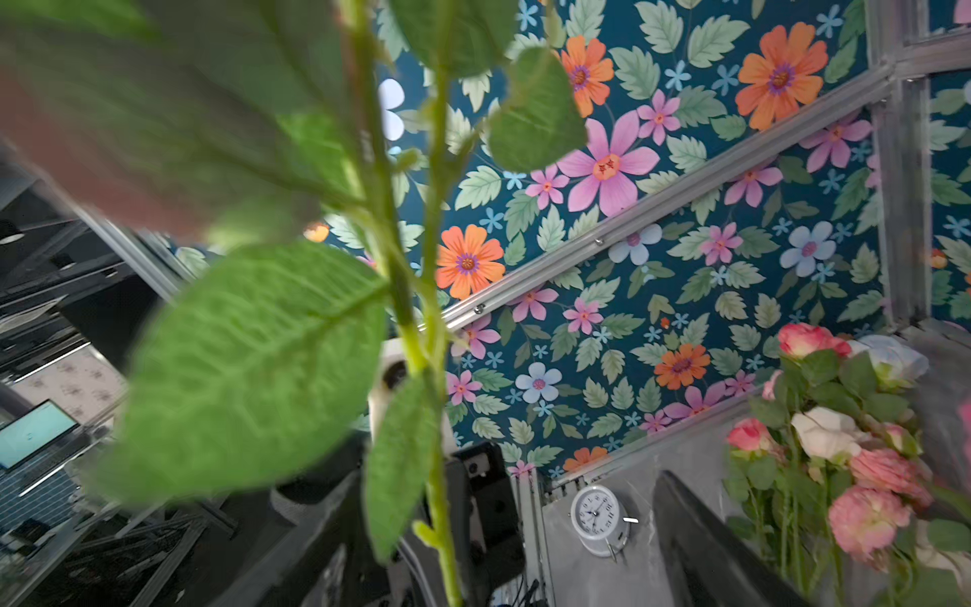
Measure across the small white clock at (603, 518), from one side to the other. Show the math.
True span: about 8.1 cm
Edges: (578, 535), (622, 506)
Span in the image = sqrt((622 - 578)^2 + (535 - 506)^2) = 53 px
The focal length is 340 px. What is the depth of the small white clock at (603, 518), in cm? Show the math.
Depth = focal length * true span / span in the image = 340 * 8.1 / 53 = 52.0 cm
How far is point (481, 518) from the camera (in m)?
0.209
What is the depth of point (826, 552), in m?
0.387
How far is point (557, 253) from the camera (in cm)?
51.4
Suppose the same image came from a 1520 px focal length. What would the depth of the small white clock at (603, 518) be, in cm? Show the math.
Depth = focal length * true span / span in the image = 1520 * 8.1 / 53 = 232.3 cm
